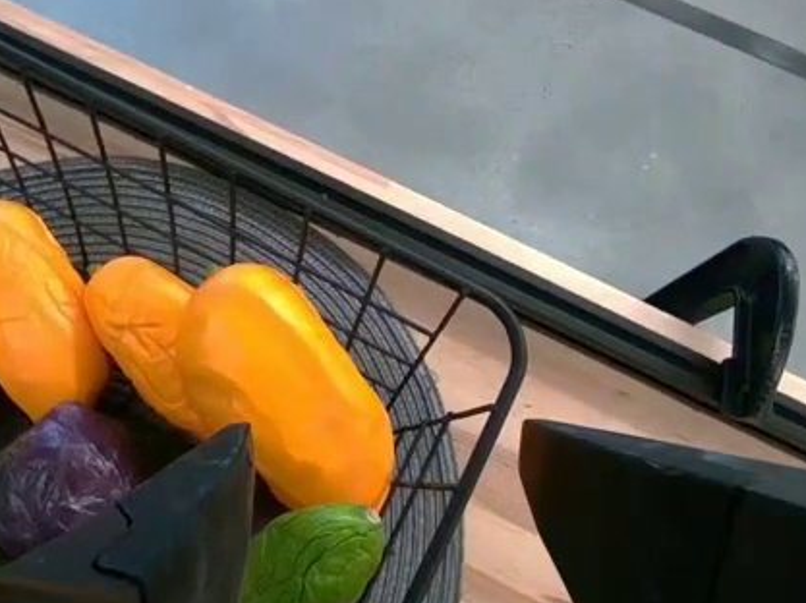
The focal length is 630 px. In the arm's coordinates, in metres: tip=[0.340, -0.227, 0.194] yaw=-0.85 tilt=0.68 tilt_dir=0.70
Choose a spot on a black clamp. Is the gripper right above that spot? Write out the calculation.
Black clamp: at (747, 319)
Going straight down, the gripper lands at: (353, 501)
Error right in the image ≈ 0.199 m
Error up in the image ≈ 0.093 m
Image right, in the arm's axes = (cos(yaw), sin(yaw)) = (cos(-0.85), sin(-0.85)) = (0.660, -0.751)
Image up, in the arm's axes = (-sin(yaw), cos(yaw)) = (0.751, 0.660)
Move = error right × image right + error up × image up = 0.199 × (0.660, -0.751) + 0.093 × (0.751, 0.660) = (0.201, -0.088) m
Target = tip + move = (0.340, -0.227) + (0.201, -0.088) = (0.541, -0.315) m
Distance to move = √(0.201² + (-0.088)²) = 0.219 m
Lined up (within 0.02 m)? 0.219 ≥ 0.02, so no
